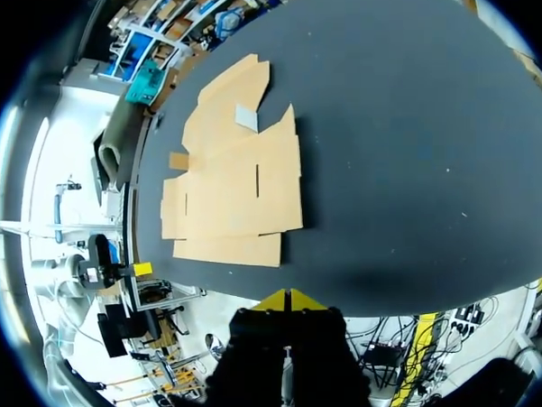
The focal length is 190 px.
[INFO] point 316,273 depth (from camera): 18.4 centimetres
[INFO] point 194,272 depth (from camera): 32.3 centimetres
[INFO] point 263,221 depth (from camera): 23.1 centimetres
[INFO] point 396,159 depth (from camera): 14.7 centimetres
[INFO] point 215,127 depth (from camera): 32.7 centimetres
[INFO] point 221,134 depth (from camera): 31.2 centimetres
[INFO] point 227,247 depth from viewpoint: 26.5 centimetres
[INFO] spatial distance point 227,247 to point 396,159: 24.1 centimetres
